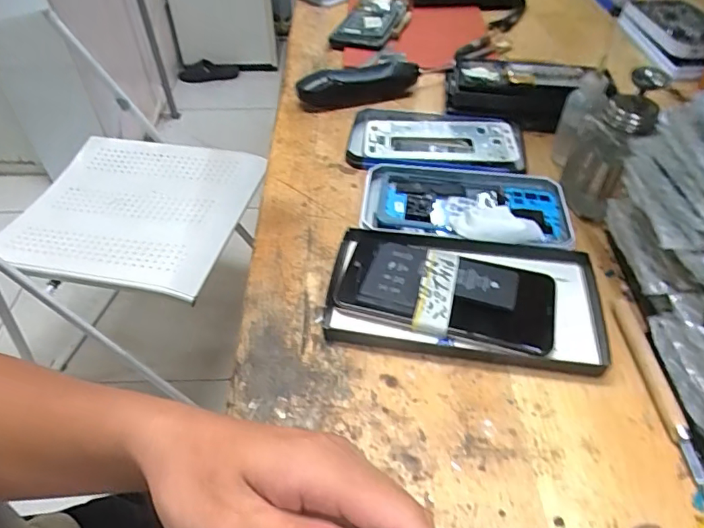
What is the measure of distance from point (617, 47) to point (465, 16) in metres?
0.18

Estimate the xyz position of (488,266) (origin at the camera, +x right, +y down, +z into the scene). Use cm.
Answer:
(10.4, 0.2, 38.2)

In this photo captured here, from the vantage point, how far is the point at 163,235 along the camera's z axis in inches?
32.19

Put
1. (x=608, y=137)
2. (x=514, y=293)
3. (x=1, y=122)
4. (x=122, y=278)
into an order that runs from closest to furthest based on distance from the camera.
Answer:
1. (x=514, y=293)
2. (x=608, y=137)
3. (x=122, y=278)
4. (x=1, y=122)

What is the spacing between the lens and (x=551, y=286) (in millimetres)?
371

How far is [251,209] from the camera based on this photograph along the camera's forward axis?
147.0 centimetres

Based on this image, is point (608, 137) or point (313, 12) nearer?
point (608, 137)

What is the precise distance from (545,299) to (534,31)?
0.40m

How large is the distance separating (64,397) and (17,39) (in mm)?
1244

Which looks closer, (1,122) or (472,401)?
(472,401)

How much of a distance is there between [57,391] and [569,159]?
16.97 inches

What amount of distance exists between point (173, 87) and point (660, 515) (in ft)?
5.82

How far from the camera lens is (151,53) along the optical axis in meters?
1.71

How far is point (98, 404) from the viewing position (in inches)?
10.95

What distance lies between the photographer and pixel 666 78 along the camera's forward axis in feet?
1.17

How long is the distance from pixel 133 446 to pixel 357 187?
29.5 centimetres

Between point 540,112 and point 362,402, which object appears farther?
point 540,112

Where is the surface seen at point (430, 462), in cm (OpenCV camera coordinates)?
(4.7, 11.7, 29.6)

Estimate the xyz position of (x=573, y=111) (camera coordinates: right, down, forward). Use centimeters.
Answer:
(20.0, -13.7, 45.3)

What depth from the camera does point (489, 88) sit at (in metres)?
0.51

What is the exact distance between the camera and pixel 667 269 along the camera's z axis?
0.33 meters

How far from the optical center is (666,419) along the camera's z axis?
30.8cm

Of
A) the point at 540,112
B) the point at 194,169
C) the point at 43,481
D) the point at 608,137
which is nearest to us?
the point at 43,481
